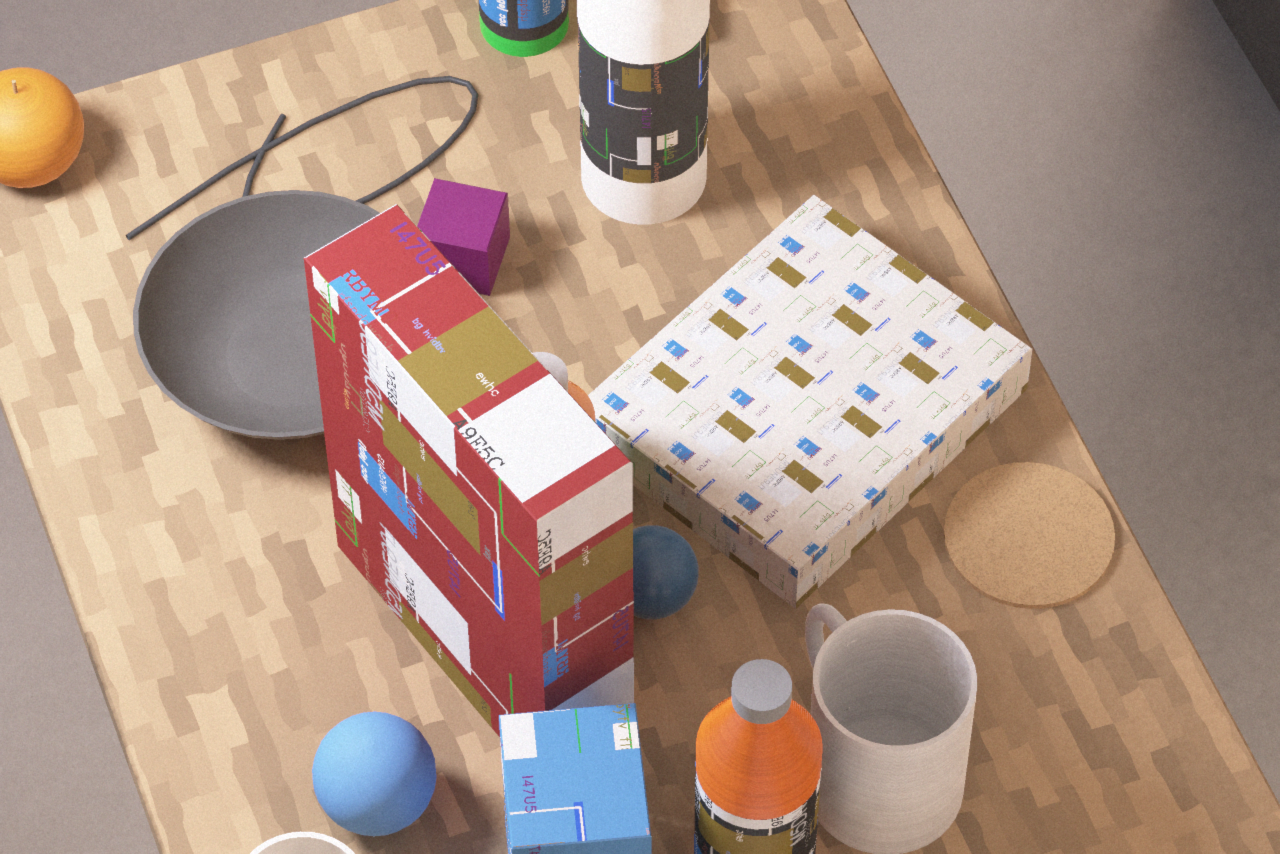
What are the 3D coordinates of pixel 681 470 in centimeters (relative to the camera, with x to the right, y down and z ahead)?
(2.3, 2.4, 226.5)

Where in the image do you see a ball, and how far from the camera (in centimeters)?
[374,773], 213.1 centimeters

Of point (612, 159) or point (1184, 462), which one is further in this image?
point (1184, 462)

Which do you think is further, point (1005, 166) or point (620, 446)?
point (1005, 166)

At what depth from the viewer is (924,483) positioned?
7.562 feet

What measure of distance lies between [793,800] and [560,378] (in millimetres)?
284

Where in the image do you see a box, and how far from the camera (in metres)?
(808, 398), 2.293 metres

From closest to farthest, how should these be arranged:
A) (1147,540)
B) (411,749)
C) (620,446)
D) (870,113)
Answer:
(411,749) < (620,446) < (870,113) < (1147,540)

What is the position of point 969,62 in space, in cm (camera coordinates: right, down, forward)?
(30.3, -33.5, 370.1)

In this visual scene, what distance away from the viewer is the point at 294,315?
237.4cm

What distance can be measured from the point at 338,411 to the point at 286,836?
23.1 centimetres

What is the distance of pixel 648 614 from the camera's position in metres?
2.233

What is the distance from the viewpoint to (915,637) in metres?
2.143

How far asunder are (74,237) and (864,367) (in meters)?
0.486

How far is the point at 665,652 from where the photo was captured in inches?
88.44

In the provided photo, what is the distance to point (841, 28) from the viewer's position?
8.214 feet

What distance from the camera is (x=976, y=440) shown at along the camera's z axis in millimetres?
2327

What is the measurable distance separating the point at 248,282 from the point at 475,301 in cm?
36.8

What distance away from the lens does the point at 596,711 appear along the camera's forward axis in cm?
208.4
